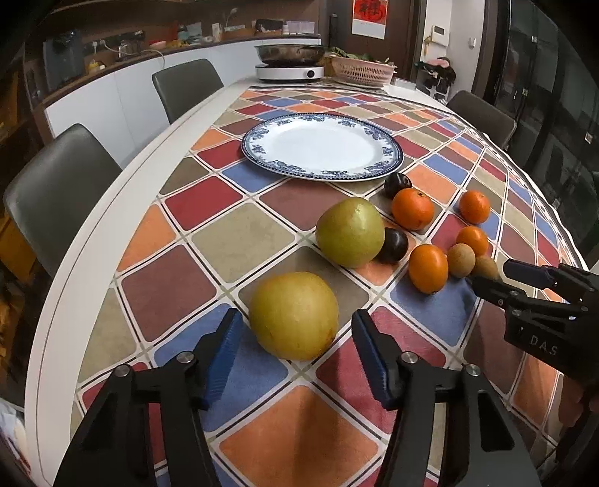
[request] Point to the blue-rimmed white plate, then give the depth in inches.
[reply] (262,156), 9.9 inches
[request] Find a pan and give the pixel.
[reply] (289,62)
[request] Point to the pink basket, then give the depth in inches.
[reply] (361,70), 21.3 inches
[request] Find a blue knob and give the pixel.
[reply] No blue knob in view, so I can't say.
